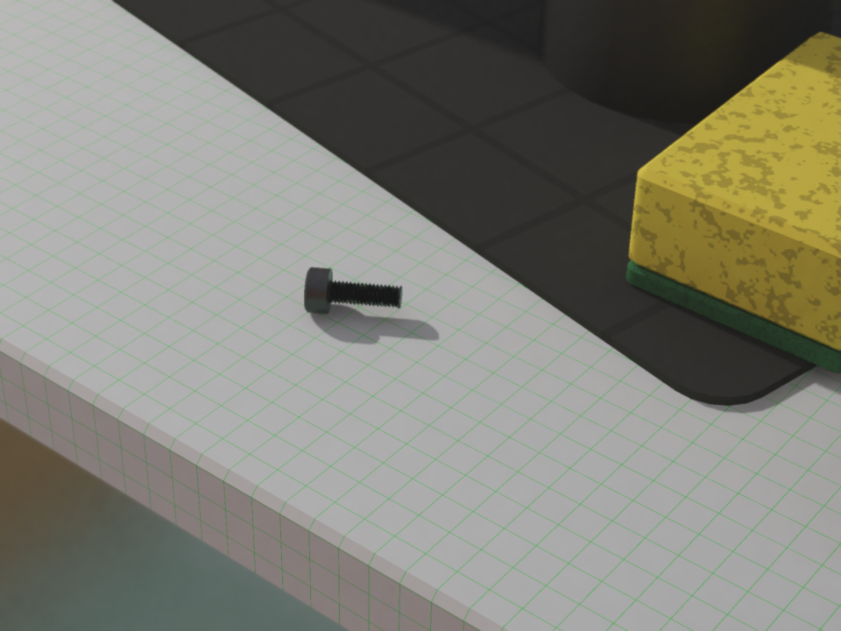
Q: Compute the depth of the bolt near (345,293) in camera coordinates.
A: 17.1 inches
Q: What is the true 3D distance from point (762,259) to the bolt near (345,293)?
A: 4.0 inches
Q: Compute the norm of the vector from point (279,193) to point (553,64).
A: 4.0 inches
Q: Point (484,366) is how far from the camera?
A: 16.6 inches
Q: If I drew a straight line from point (484,366) to point (758,257), how long would it be?
A: 2.7 inches
